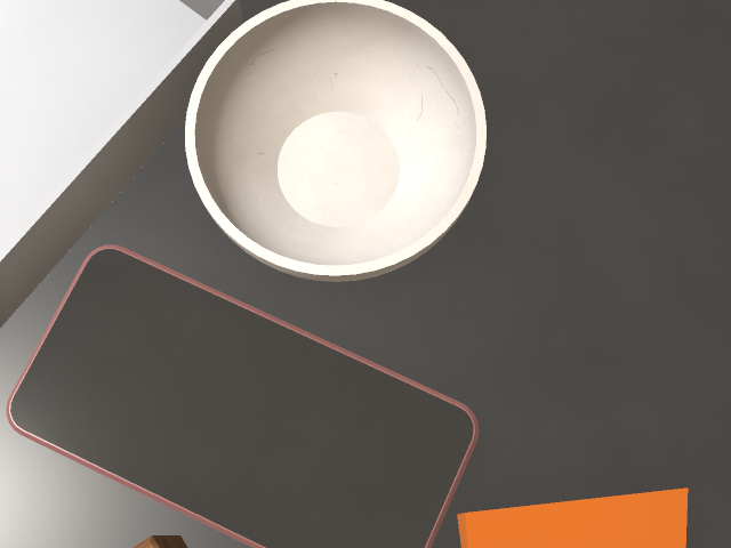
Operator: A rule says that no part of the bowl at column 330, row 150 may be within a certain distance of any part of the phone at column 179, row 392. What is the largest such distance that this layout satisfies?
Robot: About 2 centimeters.
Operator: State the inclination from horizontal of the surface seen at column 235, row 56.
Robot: About 84°.
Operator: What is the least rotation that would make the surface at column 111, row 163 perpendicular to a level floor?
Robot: About 0°.
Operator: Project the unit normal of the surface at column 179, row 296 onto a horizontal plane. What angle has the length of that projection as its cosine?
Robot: About 90°.
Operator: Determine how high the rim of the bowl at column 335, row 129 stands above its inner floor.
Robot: About 4 centimeters.
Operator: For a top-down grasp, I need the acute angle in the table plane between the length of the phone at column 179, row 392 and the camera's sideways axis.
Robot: About 25°.
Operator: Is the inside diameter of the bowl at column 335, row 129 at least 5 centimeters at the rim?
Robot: Yep.
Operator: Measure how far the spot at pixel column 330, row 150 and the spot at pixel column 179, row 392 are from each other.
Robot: About 10 centimeters.
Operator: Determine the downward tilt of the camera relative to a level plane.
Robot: About 76°.
